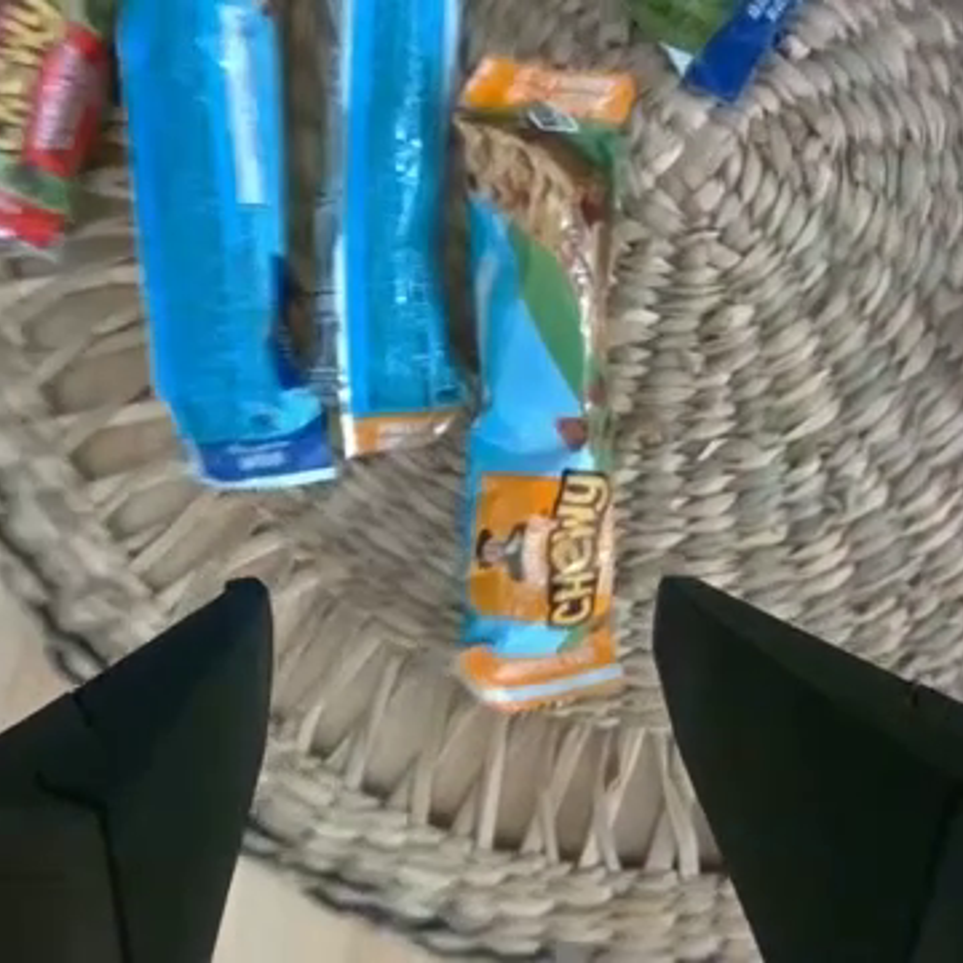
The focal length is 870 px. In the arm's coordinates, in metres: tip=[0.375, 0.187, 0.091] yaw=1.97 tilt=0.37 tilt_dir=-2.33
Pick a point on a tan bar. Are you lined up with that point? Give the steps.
Tan bar: pixel (539, 509)
Where the gripper would land: (505, 561)
Error right in the picture ~ 0.007 m
Error up in the picture ~ 0.010 m
Picture right, in the arm's axes = (cos(yaw), sin(yaw)) = (cos(1.97), sin(1.97)) = (-0.389, 0.921)
Picture up, in the arm's axes = (-sin(yaw), cos(yaw)) = (-0.921, -0.389)
Move = error right * picture right + error up * picture up = 0.007 * (-0.389, 0.921) + 0.010 * (-0.921, -0.389) = (-0.012, 0.003) m
Goal = tip + move = (0.375, 0.187) + (-0.012, 0.003) = (0.363, 0.190) m
Distance to move = sqrt((-0.012)**2 + 0.003**2) = 0.012 m
Lined up (within 0.02 m)? 0.012 < 0.02, so yes
